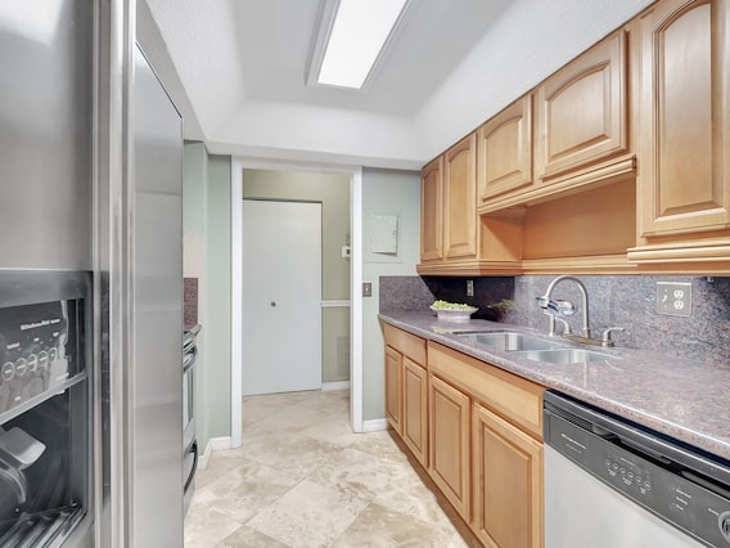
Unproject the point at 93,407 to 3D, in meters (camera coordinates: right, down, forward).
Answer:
(-0.45, 0.22, 0.61)

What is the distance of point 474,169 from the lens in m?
2.17

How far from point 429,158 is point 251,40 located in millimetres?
1417

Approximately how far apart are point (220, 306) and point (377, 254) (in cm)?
123

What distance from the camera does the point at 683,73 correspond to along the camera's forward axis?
105 cm

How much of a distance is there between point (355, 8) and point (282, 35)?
17.7 inches

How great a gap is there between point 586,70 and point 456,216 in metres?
1.11

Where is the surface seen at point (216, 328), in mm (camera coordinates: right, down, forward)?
(-1047, 387, 2586)

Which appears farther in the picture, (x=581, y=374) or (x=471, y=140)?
(x=471, y=140)

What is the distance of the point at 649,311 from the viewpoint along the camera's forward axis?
1.46 metres

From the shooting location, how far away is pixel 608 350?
150 centimetres

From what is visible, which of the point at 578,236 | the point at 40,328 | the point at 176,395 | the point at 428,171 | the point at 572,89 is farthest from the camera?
the point at 428,171

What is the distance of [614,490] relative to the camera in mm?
884

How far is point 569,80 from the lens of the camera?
4.83 ft

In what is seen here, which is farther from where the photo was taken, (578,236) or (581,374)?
(578,236)

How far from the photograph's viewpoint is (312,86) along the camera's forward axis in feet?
7.13

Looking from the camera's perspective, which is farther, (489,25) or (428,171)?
(428,171)

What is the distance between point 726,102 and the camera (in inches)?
37.3

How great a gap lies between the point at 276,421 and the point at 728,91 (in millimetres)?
3177

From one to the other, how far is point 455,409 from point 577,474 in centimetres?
76

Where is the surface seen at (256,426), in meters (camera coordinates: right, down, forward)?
(-0.87, 1.22, 2.93)

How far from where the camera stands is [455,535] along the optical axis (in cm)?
171

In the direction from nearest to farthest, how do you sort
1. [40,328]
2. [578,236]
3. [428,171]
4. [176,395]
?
[40,328] → [176,395] → [578,236] → [428,171]
